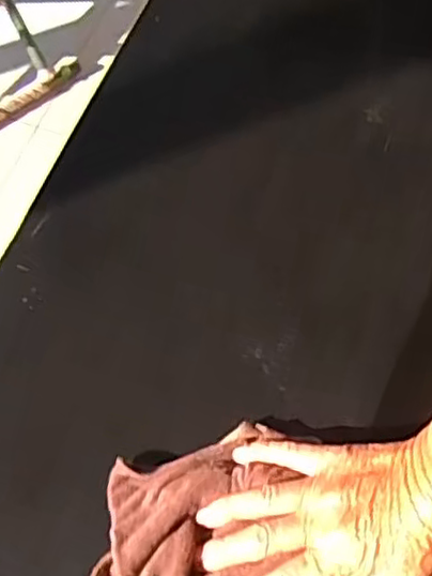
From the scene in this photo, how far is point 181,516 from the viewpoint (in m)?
0.448

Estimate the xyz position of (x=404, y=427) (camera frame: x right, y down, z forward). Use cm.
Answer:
(13.5, 10.1, 50.9)

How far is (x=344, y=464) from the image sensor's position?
1.468 feet

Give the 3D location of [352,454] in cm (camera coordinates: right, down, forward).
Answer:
(8.8, 10.8, 45.4)

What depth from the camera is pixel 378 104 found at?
0.665 meters

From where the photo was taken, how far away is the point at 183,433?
0.509 metres

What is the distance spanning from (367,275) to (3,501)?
0.323 m

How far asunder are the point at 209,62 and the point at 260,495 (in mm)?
442

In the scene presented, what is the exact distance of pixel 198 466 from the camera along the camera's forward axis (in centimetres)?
47.1

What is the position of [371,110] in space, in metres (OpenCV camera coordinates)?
(0.137, -0.153, 0.663)

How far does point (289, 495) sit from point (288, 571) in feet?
0.161

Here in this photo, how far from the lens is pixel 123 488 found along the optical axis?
471 millimetres

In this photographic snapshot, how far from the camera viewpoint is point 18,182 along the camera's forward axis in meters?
1.101

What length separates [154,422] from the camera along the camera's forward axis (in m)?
0.511

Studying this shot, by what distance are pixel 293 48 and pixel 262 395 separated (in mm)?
375

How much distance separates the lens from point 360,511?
420mm

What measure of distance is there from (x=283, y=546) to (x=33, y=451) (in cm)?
18.8
